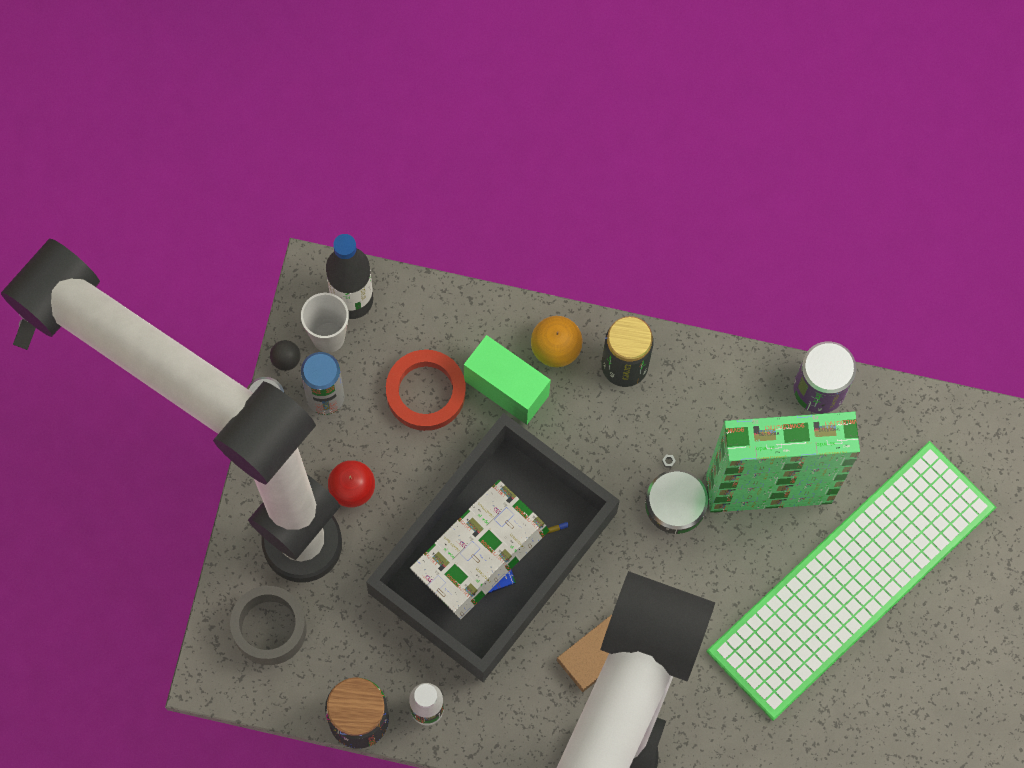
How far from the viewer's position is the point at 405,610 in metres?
3.518

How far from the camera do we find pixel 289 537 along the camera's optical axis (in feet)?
11.157

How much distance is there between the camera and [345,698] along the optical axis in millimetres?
3449

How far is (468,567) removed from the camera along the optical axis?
11.533 ft

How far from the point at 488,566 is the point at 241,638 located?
347 millimetres

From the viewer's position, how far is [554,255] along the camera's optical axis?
14.889 feet

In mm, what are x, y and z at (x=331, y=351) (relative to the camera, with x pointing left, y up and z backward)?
(253, 46, -3691)

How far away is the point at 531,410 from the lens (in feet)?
11.901

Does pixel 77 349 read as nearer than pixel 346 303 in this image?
No

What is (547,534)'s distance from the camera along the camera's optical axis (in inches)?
142.68

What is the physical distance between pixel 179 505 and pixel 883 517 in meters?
1.323

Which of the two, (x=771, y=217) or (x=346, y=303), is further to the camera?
(x=771, y=217)

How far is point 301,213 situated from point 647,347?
1155 millimetres

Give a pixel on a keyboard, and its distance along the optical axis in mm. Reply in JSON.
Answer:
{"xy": [850, 580], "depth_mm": 3601}

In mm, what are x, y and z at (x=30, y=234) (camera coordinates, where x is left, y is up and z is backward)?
(831, 258, -4535)

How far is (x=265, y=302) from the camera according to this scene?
4.506m

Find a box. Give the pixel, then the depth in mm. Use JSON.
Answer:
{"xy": [781, 461], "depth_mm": 3394}

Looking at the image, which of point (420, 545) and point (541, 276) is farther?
point (541, 276)

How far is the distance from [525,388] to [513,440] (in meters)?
0.079
